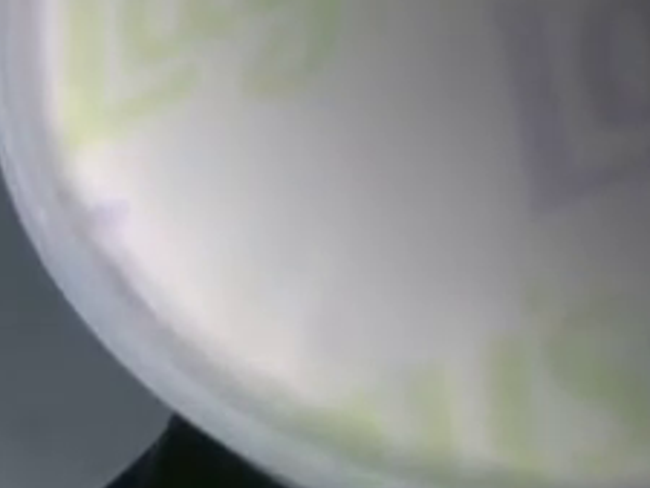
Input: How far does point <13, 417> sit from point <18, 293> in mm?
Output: 37 millimetres.
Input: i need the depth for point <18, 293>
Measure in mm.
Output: 300 millimetres.
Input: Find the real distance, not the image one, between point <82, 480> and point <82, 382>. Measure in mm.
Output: 27 millimetres.
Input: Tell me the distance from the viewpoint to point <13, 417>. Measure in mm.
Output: 286 millimetres.
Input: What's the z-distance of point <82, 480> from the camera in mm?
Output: 277 millimetres.
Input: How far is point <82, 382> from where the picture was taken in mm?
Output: 287 millimetres.
